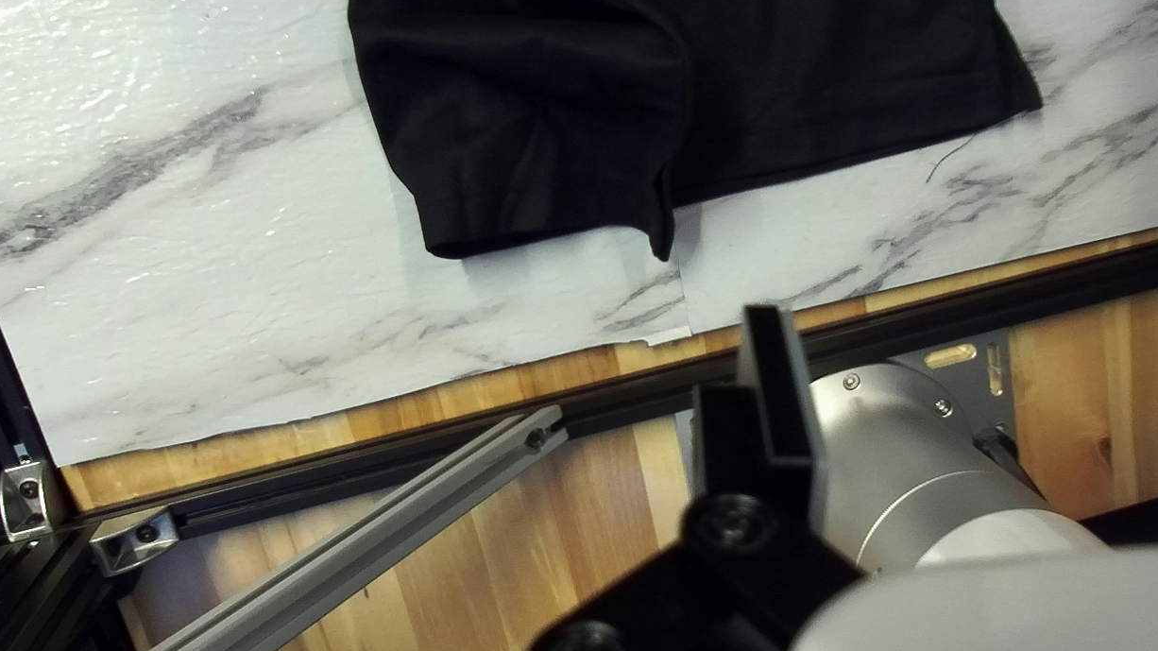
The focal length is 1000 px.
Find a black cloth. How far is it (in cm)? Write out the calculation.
Position in the image: (672, 16)
Endpoints: (352, 35), (1008, 35)
Size in the image = 1008 - 352 = 656 px
True size ~ 30.8 cm
Depth = focal length * true size / size in the image = 1000 * 30.8 / 656 = 47.0 cm
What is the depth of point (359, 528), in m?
0.403
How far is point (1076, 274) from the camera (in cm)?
53.0
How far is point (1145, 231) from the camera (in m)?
0.535
